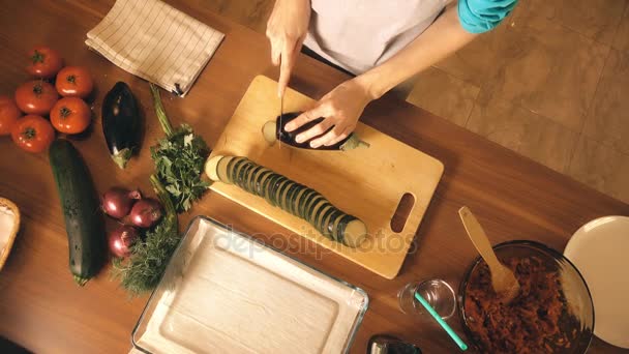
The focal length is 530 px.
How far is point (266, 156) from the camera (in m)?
0.887
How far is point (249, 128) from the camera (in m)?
0.894
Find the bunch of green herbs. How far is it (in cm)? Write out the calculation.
Pixel: (179, 159)
Opposite edges: (153, 84), (191, 205)
Size in pixels = sqrt((191 - 153)^2 + (205 - 84)^2) = 127 px
Actual size: about 20.1 cm
Distance = focal length * actual size / size in pixels = 530 * 20.1 / 127 = 83.9 cm
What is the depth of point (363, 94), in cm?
86.3
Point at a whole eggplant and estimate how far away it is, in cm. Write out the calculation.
Pixel: (290, 137)
Opposite edges: (263, 126), (368, 146)
Size in pixels = sqrt((368 - 263)^2 + (146 - 126)^2) = 107 px
Actual size: about 17.6 cm
Distance = focal length * actual size / size in pixels = 530 * 17.6 / 107 = 87.2 cm
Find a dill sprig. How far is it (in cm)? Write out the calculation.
Pixel: (150, 249)
Opposite edges: (131, 293), (170, 197)
Size in pixels = sqrt((170 - 131)^2 + (293 - 197)^2) = 104 px
Actual size: about 15.3 cm
Distance = focal length * actual size / size in pixels = 530 * 15.3 / 104 = 78.0 cm
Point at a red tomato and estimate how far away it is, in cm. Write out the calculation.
Pixel: (33, 134)
Opposite edges: (11, 131), (54, 136)
Size in pixels = sqrt((54 - 11)^2 + (136 - 131)^2) = 43 px
Actual size: about 6.7 cm
Distance = focal length * actual size / size in pixels = 530 * 6.7 / 43 = 82.6 cm
